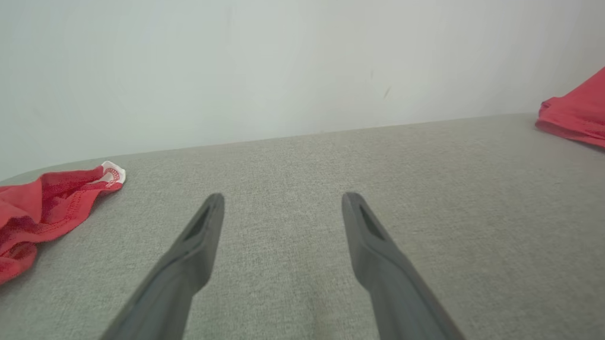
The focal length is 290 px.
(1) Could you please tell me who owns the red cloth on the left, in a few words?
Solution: Sorry, the photo can't show that.
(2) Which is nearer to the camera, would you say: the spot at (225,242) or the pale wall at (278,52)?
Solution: the spot at (225,242)
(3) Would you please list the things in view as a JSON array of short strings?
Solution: ["red cloth on the left", "red cloth on the right", "grey surface", "pale wall", "two grey gripper fingers"]
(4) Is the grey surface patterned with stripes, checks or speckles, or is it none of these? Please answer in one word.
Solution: Speckles
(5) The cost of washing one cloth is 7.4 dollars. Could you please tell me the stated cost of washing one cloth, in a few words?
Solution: 7.4 dollars
